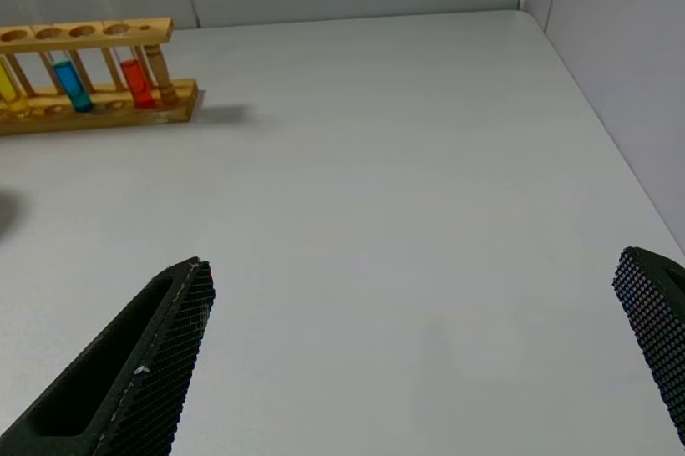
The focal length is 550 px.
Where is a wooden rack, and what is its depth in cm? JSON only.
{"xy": [139, 33], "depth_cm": 46.6}
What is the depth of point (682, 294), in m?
0.105
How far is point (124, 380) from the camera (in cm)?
8.8
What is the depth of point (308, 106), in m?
0.549
